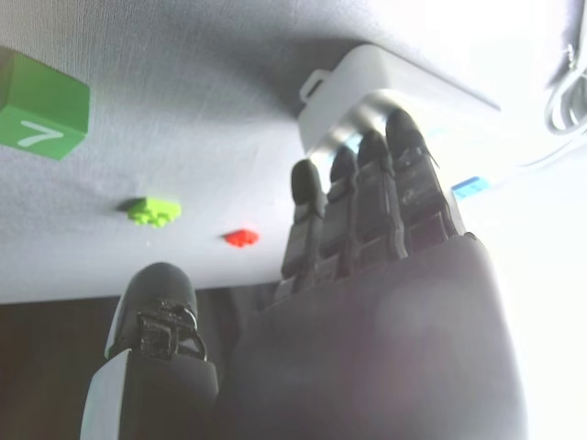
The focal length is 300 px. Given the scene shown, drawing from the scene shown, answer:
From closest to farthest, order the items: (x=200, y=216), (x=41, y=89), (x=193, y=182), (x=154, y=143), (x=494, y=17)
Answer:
(x=41, y=89)
(x=494, y=17)
(x=154, y=143)
(x=193, y=182)
(x=200, y=216)

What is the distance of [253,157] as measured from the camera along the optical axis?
8.31 inches

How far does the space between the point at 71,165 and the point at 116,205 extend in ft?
0.204

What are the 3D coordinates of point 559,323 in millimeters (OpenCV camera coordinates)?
(333, 128, 393)

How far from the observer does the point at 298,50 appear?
13.6 cm

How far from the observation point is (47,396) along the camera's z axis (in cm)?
42.6

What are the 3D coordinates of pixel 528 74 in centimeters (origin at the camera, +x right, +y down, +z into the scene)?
(14.1, -9.9, 18.9)

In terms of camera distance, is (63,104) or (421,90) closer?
(63,104)

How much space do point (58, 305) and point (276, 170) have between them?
475 mm

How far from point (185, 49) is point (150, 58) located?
15 mm

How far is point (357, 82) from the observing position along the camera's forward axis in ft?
0.447

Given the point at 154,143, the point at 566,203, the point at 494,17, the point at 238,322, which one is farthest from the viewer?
the point at 238,322

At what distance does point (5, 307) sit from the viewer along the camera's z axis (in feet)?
1.406

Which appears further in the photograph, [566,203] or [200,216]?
[566,203]

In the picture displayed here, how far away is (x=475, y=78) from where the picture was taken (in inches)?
7.13

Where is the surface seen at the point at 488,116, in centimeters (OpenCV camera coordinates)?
(11.8, -7.4, 19.6)

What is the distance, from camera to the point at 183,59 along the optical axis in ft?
0.418

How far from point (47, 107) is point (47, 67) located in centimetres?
1.9

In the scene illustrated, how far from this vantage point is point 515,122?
24.5 centimetres

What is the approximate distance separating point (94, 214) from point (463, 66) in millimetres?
282

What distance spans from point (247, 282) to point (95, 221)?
0.475 metres

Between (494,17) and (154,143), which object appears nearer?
(494,17)

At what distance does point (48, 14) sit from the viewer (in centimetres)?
9.8
